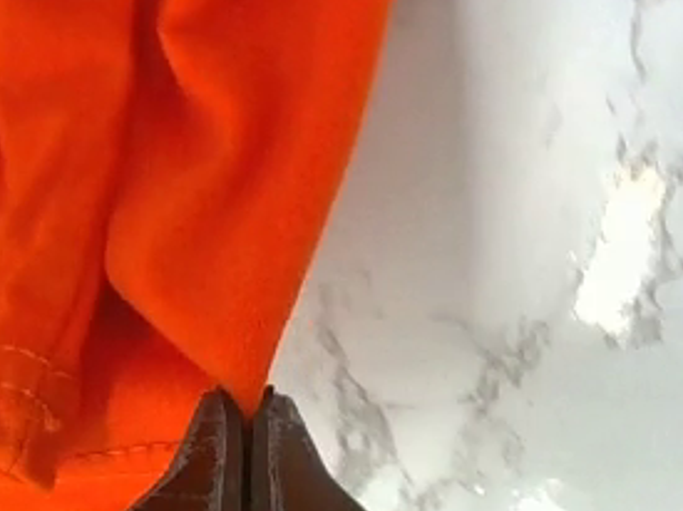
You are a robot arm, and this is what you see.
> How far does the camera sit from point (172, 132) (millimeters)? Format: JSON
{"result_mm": 188}
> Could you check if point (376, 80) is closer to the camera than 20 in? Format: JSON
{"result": true}
